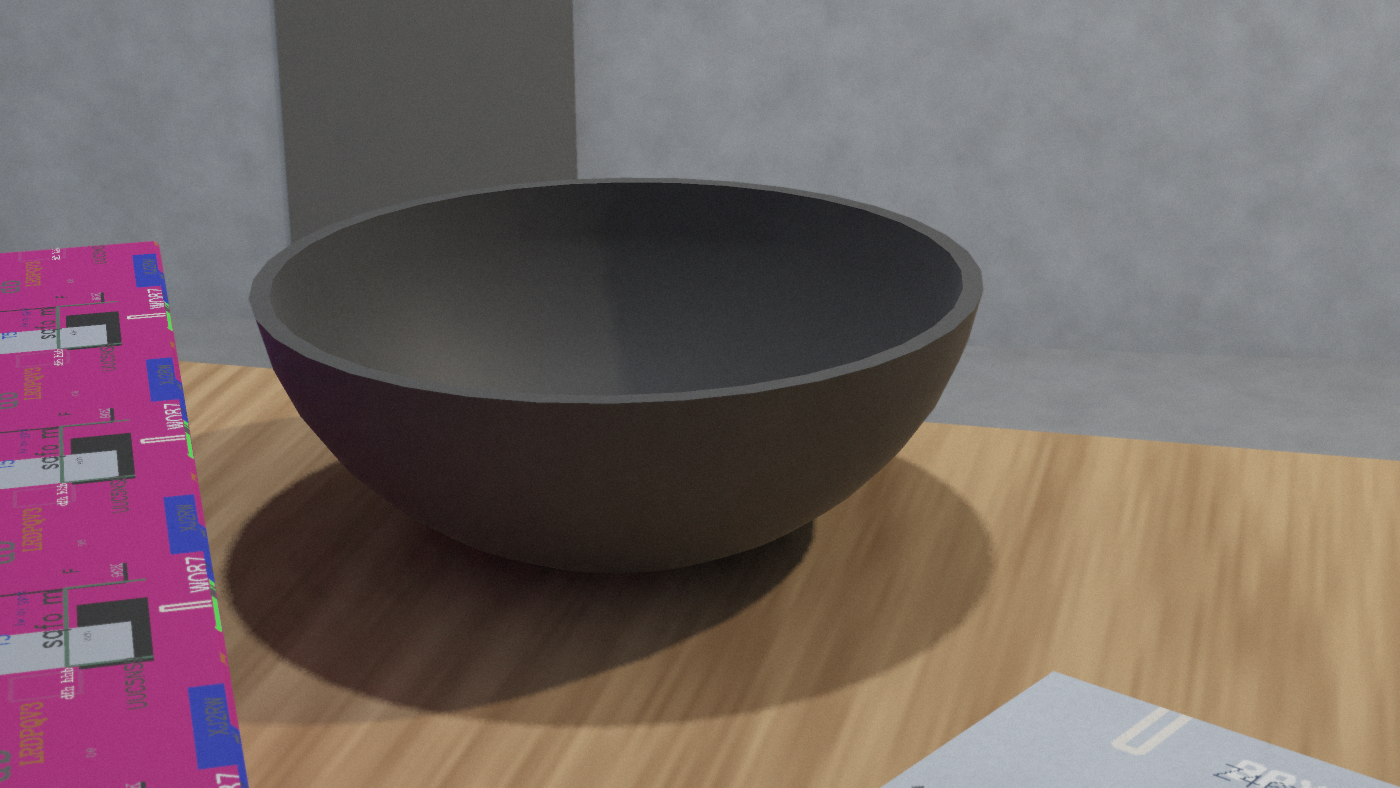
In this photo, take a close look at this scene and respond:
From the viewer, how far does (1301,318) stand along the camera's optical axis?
106.44 inches

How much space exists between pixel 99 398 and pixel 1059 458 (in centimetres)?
15.7

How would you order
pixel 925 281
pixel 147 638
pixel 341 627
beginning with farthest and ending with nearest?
pixel 925 281 > pixel 341 627 > pixel 147 638

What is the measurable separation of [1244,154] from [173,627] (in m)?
2.50

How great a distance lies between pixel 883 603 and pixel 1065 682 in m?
0.10

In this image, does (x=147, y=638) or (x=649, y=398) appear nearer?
(x=147, y=638)

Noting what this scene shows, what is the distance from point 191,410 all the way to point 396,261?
0.05 m

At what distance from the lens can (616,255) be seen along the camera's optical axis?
412mm

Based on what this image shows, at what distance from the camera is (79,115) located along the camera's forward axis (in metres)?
2.82

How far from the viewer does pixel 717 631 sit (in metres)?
0.34

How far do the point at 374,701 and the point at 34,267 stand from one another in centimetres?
10.7

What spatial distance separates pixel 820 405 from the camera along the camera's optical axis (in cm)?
32.1

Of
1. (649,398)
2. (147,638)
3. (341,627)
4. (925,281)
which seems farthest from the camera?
(925,281)

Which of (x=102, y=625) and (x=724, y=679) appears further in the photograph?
(x=724, y=679)

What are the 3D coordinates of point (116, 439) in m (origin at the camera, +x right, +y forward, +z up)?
(-0.075, 0.310, -0.006)

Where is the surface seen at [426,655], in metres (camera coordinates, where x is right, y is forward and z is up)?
(-0.037, 0.329, -0.036)

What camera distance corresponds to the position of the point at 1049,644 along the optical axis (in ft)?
1.08

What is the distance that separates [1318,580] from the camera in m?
0.35

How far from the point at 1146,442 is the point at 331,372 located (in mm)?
145

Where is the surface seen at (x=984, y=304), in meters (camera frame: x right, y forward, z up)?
(0.325, 2.749, 0.102)

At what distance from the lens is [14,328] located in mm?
351

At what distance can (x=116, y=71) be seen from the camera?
2794 mm

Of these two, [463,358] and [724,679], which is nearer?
[724,679]
